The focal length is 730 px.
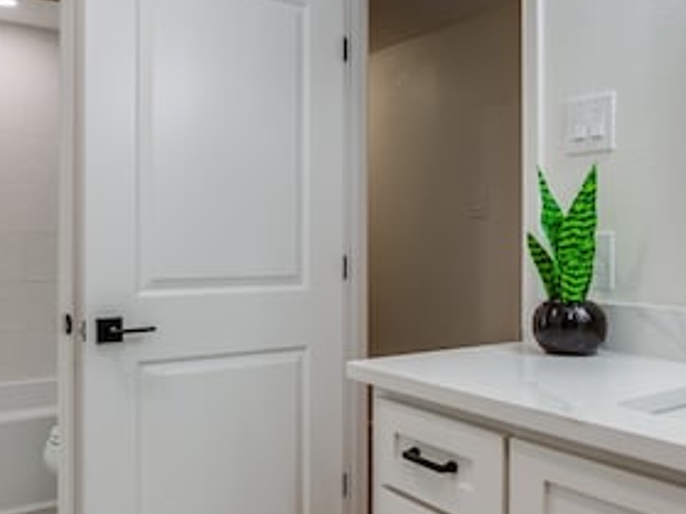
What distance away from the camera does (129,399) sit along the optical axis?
6.68 feet

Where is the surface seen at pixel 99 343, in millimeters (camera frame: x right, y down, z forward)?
(-642, 226, 1975)

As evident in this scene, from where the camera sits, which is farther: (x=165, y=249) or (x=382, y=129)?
(x=382, y=129)

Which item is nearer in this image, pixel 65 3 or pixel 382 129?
pixel 65 3

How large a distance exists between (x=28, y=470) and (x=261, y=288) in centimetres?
155

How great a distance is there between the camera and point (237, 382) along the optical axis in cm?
222

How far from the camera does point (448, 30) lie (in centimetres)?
385

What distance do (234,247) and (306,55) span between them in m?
0.66

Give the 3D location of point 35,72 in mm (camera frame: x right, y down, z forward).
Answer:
(-1550, -940, 3749)

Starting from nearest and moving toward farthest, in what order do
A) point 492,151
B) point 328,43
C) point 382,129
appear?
point 328,43 < point 492,151 < point 382,129

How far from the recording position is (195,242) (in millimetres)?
2137

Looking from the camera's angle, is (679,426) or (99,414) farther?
(99,414)

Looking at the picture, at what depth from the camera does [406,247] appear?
4.22 metres

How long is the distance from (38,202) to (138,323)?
2050 mm

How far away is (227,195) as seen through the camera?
2183 millimetres

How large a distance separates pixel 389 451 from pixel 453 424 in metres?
0.19

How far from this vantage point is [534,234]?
170 cm

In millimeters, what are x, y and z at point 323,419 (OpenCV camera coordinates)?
(-59, 528, 2396)

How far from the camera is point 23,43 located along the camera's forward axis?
12.2 feet

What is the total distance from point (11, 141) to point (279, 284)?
214 centimetres

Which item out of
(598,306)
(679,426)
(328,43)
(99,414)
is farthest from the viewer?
(328,43)

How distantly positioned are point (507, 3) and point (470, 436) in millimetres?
2810

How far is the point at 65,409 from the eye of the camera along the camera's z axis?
6.93ft
